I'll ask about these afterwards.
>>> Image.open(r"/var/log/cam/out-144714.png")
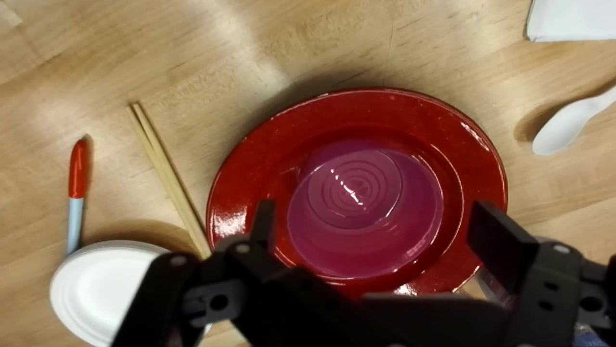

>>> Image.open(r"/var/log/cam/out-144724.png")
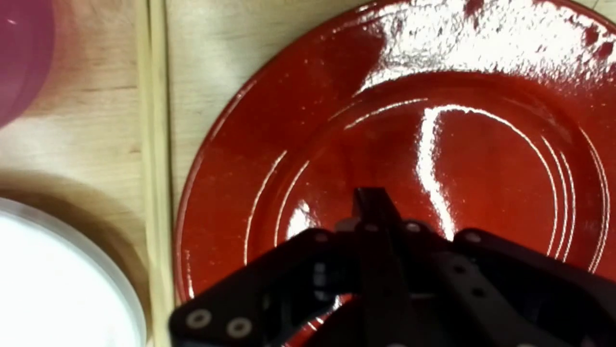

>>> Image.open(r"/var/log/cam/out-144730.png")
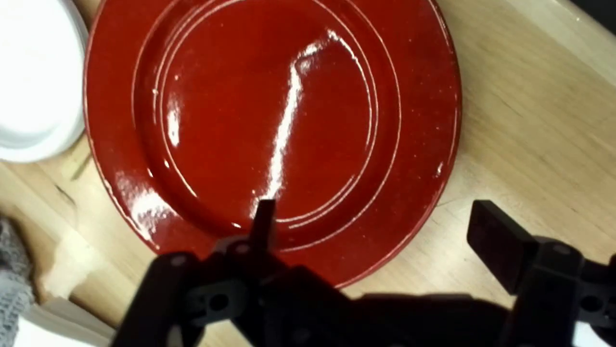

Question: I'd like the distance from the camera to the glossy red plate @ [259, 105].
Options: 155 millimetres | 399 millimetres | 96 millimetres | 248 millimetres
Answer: 248 millimetres

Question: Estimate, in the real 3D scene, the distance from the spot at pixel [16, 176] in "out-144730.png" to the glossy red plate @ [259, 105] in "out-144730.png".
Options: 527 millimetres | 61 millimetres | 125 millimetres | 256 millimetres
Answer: 256 millimetres

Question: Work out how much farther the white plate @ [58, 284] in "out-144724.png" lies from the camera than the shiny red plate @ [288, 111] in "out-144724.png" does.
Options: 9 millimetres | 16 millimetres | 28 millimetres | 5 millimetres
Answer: 28 millimetres

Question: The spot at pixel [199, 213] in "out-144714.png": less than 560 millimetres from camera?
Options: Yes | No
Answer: Yes

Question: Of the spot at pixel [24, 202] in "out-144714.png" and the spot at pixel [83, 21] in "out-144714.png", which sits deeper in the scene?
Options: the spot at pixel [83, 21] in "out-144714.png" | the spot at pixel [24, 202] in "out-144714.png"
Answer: the spot at pixel [24, 202] in "out-144714.png"

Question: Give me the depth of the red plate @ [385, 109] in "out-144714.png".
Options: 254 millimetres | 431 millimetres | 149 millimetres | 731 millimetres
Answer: 254 millimetres

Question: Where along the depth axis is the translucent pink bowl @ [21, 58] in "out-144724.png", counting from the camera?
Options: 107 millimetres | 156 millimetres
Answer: 156 millimetres

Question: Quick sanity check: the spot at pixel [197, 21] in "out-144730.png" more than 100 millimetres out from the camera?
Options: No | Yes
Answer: Yes

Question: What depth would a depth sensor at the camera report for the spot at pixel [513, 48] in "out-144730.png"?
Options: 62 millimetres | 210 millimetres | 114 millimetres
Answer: 210 millimetres

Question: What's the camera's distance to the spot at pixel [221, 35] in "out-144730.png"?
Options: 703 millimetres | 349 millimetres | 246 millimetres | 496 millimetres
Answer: 246 millimetres

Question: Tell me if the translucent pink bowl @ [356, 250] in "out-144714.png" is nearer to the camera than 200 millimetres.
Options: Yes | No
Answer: No

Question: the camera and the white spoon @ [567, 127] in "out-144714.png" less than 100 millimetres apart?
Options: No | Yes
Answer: No

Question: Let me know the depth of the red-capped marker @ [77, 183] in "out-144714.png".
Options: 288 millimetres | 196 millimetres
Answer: 288 millimetres

